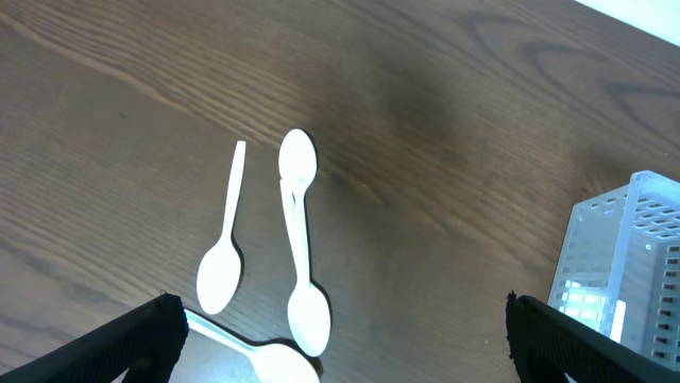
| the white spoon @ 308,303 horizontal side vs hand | left |
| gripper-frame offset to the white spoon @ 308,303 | left: 3.2 cm, then down: 16.4 cm, then forward: 17.4 cm |
